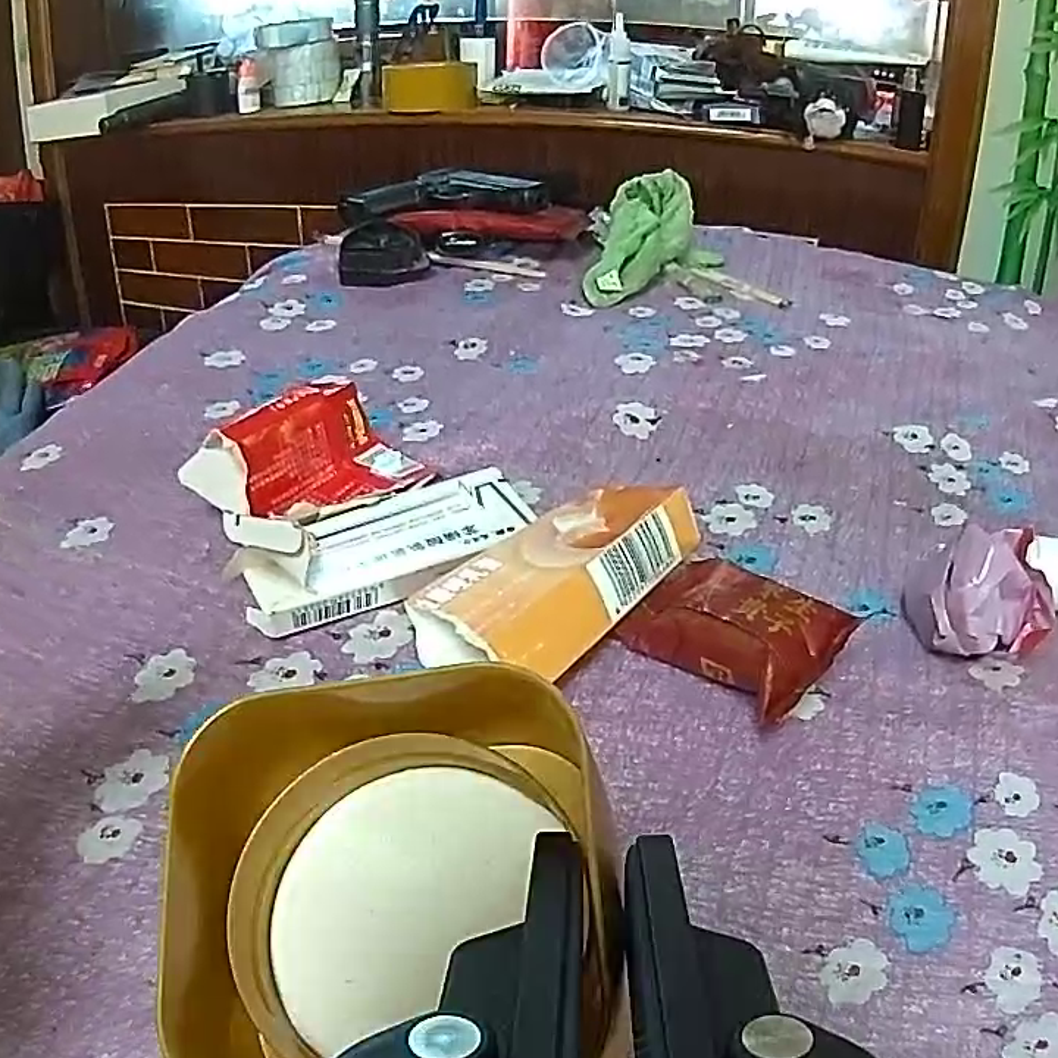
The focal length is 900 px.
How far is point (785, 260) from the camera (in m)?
0.694
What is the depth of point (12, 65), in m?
1.086
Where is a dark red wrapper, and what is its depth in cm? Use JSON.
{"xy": [714, 622], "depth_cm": 28.6}
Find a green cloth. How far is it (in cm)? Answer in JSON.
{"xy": [648, 237], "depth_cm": 61.2}
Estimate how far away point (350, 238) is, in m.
0.615
